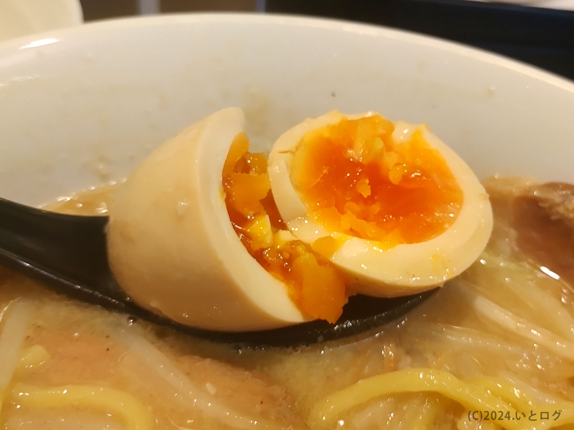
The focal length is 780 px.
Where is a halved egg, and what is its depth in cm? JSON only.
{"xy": [379, 202], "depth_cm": 15.3}
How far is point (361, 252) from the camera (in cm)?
14.6
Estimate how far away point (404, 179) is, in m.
0.156
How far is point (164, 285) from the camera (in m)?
0.144
